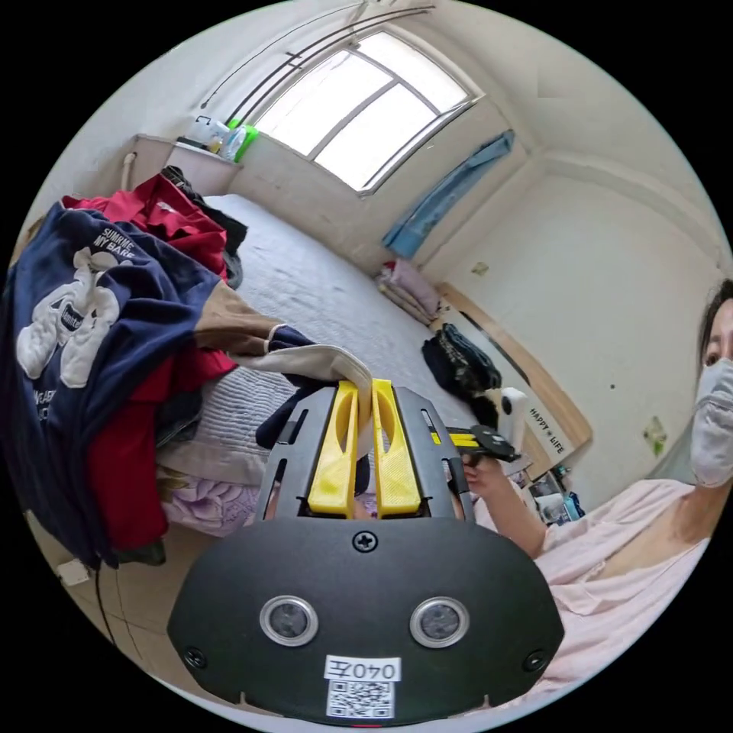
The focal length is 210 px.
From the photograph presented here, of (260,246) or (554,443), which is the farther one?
(554,443)

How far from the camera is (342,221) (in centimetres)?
177.0

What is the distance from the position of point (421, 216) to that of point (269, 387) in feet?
7.280

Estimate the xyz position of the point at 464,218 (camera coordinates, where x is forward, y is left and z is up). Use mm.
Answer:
(1867, -1015, 1677)

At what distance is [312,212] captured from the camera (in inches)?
64.72

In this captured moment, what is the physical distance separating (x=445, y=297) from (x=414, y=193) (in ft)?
3.786

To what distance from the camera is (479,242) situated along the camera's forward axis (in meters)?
2.062

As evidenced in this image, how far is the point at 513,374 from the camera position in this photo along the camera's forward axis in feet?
4.698

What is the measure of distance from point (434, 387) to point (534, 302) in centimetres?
134.5

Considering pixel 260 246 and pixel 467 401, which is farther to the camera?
pixel 467 401

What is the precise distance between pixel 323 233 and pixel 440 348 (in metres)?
1.594

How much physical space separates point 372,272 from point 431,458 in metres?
2.378

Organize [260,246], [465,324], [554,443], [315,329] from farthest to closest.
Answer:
[465,324]
[554,443]
[260,246]
[315,329]

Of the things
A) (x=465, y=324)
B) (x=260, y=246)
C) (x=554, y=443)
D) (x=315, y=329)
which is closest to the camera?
(x=315, y=329)

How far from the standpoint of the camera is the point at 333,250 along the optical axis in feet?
6.366

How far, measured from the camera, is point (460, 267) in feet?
7.231

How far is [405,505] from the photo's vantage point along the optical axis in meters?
0.061

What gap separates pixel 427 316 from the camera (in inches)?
83.38

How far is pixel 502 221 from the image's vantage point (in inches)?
74.28

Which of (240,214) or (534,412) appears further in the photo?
(534,412)

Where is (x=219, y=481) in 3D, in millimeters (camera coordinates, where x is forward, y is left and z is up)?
(217, 199, -143)

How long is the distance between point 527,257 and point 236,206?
98.35 inches

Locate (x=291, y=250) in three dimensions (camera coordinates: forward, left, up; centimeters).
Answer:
(107.5, 46.6, 70.4)
